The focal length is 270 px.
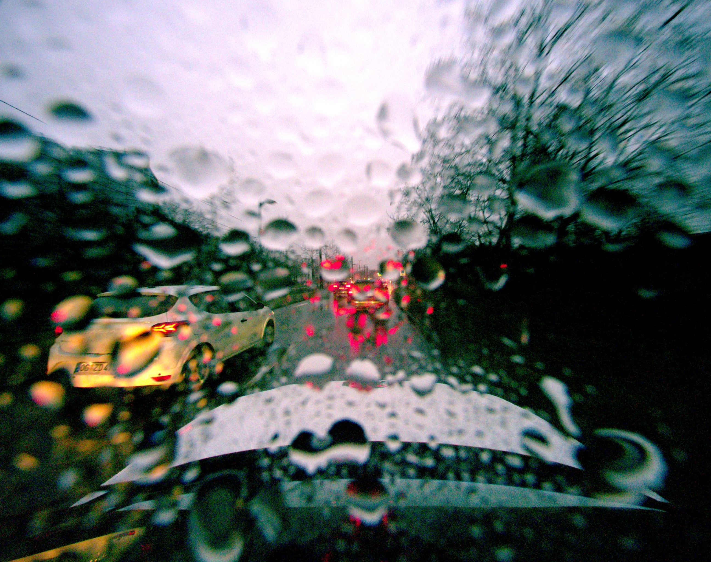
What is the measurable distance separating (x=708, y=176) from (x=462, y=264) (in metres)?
17.7

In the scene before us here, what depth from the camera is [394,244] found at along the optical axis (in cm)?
5393

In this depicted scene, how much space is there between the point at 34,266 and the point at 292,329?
120ft

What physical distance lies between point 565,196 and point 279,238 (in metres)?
19.1

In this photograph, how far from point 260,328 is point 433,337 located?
408cm

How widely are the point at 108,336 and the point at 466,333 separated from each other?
670 cm

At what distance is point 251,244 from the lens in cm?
4006

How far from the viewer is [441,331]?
701 cm

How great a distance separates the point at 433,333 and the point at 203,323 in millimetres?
5196

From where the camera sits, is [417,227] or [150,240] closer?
[417,227]

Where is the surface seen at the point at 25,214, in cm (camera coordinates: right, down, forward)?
(-2765, -527, 2197)

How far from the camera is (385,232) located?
934 inches

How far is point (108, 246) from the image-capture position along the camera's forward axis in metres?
29.1

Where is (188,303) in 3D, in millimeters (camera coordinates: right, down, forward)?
(-2406, 327, 3721)

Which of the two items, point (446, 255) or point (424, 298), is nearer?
point (424, 298)

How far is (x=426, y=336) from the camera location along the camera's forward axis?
7.05 meters

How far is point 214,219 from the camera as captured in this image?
1125 centimetres

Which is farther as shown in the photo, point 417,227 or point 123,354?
point 417,227

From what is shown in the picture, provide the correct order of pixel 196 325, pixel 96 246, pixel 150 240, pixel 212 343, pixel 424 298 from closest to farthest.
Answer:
pixel 196 325
pixel 212 343
pixel 424 298
pixel 96 246
pixel 150 240

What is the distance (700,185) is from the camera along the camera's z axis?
6.43m

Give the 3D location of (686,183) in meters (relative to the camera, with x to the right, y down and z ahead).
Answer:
(7.57, -2.19, 6.17)

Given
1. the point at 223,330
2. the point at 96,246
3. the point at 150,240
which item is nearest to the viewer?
the point at 223,330

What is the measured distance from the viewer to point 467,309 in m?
10.1
